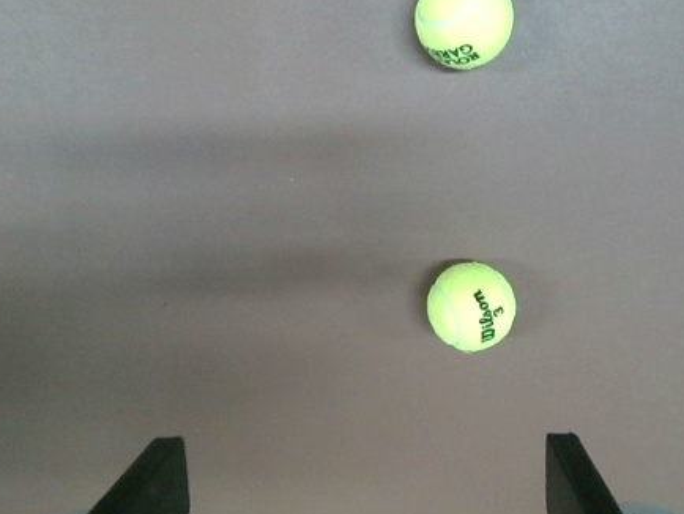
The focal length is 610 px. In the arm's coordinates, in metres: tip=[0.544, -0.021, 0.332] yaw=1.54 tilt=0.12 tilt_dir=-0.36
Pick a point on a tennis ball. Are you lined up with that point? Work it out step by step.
Tennis ball: at (464, 16)
Spot straight below the gripper: (405, 202)
Error right in the picture ≈ 0.042 m
Error up in the picture ≈ 0.136 m
Picture right, in the arm's axes = (cos(yaw), sin(yaw)) = (cos(1.54), sin(1.54)) = (0.031, 1.000)
Picture up, in the arm's axes = (-sin(yaw), cos(yaw)) = (-1.000, 0.031)
Move = error right × picture right + error up × picture up = 0.042 × (0.031, 1.000) + 0.136 × (-1.000, 0.031) = (-0.135, 0.046) m
New position = tip + move = (0.544, -0.021) + (-0.135, 0.046) = (0.409, 0.025) m
Distance to move = √((-0.135)² + 0.046²) = 0.143 m
Lined up (within 0.02 m)? 0.143 ≥ 0.02, so no
